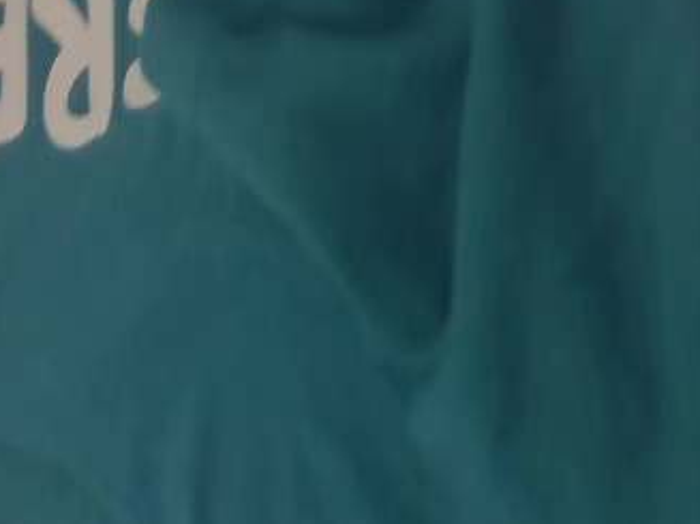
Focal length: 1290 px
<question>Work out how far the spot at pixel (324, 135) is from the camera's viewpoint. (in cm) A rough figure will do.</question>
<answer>That's 27 cm.</answer>
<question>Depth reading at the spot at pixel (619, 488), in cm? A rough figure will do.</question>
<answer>It's roughly 23 cm from the lens.</answer>
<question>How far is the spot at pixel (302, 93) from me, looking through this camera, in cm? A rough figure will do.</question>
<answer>I'd say 27 cm.</answer>
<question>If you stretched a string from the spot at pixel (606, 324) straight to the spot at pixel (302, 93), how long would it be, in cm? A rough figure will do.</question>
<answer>Best guess: 8 cm.</answer>
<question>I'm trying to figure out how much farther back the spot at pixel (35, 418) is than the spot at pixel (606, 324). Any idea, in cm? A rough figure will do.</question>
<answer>14 cm.</answer>
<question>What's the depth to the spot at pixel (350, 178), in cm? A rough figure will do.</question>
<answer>27 cm, roughly.</answer>
